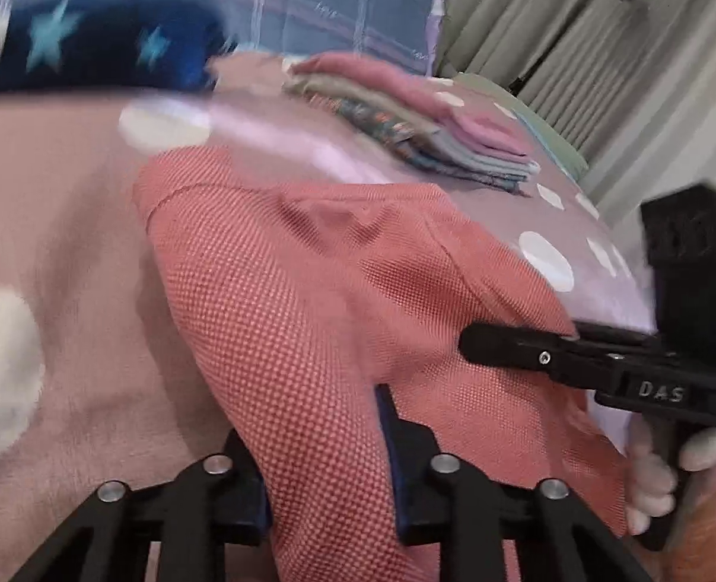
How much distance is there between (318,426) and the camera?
77mm

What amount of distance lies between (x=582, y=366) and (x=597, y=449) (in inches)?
2.42

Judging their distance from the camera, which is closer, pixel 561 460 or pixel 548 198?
pixel 561 460

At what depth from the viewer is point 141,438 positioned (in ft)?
0.308

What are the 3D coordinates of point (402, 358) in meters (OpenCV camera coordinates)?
(0.017, 0.026, 0.137)

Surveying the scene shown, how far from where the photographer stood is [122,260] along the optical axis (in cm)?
12.8

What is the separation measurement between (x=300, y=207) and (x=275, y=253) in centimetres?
5.7

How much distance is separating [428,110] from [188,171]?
229mm

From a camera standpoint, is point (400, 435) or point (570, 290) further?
point (570, 290)

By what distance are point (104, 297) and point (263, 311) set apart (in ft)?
0.257

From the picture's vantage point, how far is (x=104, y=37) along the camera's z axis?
164mm

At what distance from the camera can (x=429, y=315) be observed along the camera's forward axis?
155 mm

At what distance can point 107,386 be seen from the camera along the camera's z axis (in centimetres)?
9.7

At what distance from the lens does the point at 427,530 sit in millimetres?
63

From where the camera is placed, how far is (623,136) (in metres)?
0.841

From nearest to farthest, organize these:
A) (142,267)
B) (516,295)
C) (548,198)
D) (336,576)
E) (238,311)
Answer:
(336,576) → (238,311) → (142,267) → (516,295) → (548,198)

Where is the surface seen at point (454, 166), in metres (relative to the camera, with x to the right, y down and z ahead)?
(0.096, -0.123, 0.337)
